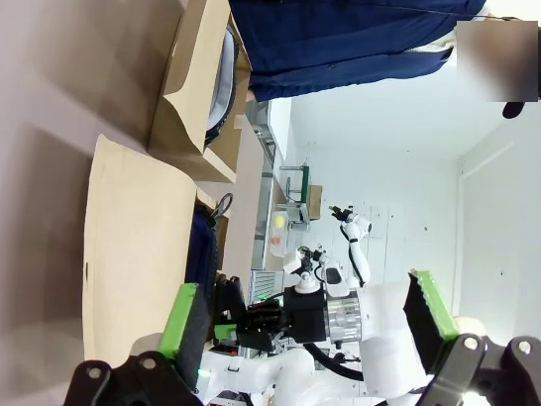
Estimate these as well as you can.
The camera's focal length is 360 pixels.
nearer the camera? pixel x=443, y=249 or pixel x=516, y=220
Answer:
Pixel x=516, y=220.
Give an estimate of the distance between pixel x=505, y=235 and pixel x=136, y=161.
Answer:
3.41 meters.
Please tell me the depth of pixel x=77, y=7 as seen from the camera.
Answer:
0.29 meters.
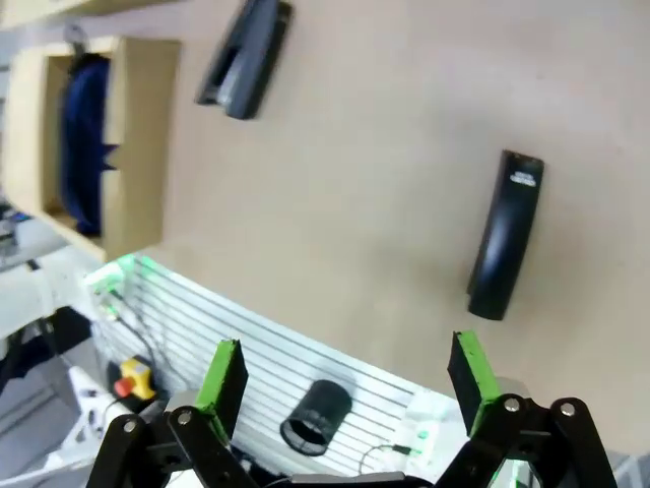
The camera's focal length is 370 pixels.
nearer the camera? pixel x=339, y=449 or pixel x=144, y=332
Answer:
Pixel x=339, y=449.
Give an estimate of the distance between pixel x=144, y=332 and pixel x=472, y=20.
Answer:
0.81 meters.
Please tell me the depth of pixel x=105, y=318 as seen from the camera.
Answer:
0.71 meters.
